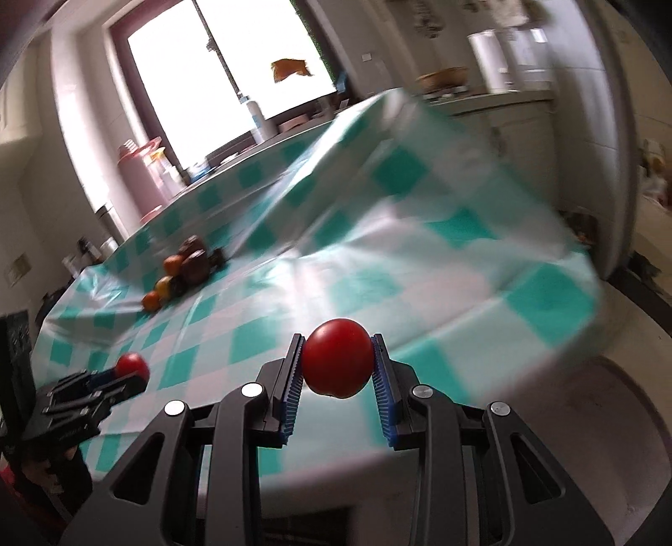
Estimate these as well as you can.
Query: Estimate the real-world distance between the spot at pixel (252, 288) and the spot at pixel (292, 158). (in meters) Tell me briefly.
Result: Approximately 0.338 meters.
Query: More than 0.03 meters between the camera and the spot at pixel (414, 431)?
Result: Yep.
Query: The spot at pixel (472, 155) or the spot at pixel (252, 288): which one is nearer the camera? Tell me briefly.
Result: Pretty sure it's the spot at pixel (472, 155).
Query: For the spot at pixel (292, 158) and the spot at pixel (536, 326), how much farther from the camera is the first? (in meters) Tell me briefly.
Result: Looks like 0.394 meters.
